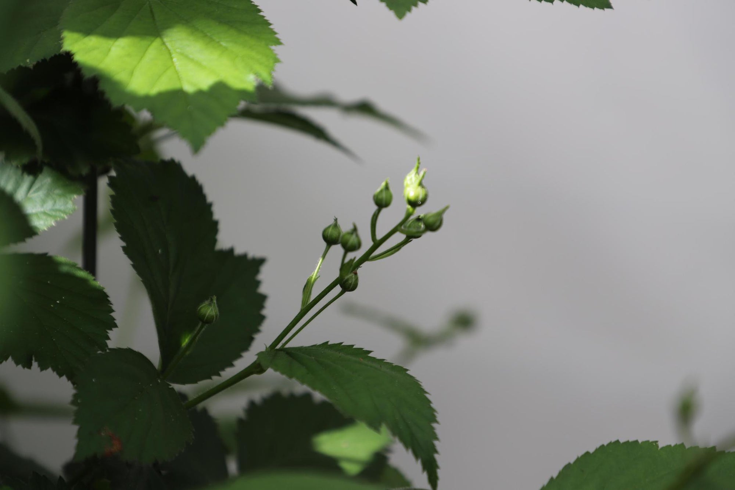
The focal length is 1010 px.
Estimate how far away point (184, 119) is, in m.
0.406
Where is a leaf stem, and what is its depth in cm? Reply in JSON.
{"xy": [312, 318], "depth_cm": 50.5}
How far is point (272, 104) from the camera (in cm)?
65.1
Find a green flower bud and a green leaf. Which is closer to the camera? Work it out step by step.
Green flower bud: pixel (415, 187), depth ≈ 47.3 cm
Green leaf: pixel (184, 266), depth ≈ 56.0 cm
Compare the depths: 47.3 < 56.0
Closer to the camera: green flower bud
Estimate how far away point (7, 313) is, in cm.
49.9
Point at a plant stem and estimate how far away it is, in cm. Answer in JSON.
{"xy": [296, 318], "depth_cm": 47.6}
